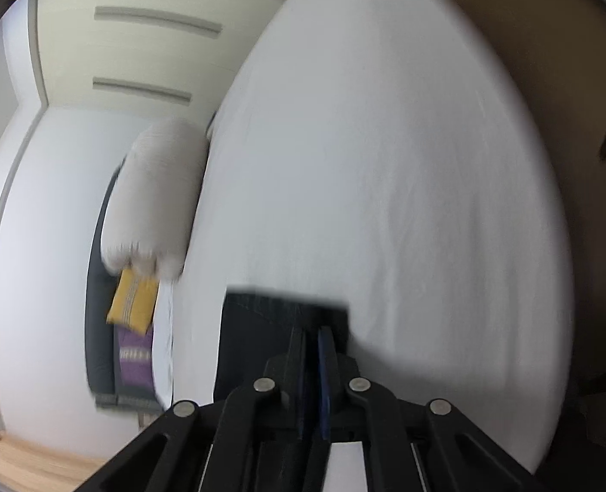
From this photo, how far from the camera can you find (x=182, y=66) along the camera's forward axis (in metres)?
1.36

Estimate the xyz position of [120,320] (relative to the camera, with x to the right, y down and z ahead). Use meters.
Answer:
(-1.129, 0.438, 1.295)

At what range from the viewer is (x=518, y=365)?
6.6 centimetres

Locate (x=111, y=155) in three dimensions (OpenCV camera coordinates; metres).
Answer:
(-1.443, -0.709, 1.522)

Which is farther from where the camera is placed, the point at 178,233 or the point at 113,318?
the point at 113,318

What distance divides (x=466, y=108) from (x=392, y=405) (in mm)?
137

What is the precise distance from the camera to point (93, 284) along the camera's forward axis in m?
1.33

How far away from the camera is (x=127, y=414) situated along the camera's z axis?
1244 mm

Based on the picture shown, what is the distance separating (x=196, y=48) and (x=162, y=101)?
530 mm

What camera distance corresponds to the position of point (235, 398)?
7.1 centimetres

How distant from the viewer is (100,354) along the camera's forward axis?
1.24 m

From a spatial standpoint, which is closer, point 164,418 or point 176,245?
point 164,418

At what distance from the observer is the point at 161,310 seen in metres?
1.27

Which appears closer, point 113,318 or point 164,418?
point 164,418

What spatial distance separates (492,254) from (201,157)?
3.068 ft

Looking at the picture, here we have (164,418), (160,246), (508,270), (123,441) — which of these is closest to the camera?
(164,418)

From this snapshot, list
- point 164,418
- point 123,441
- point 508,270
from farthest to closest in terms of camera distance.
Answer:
point 123,441 → point 508,270 → point 164,418

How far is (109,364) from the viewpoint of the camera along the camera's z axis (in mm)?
1258

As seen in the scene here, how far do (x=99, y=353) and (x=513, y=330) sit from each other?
1.96 metres

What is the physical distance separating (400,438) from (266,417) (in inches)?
1.61

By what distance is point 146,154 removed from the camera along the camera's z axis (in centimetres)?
70.5

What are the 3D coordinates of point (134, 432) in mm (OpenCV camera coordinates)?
(-1238, 1317, 1245)

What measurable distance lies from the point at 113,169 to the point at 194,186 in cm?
130.3
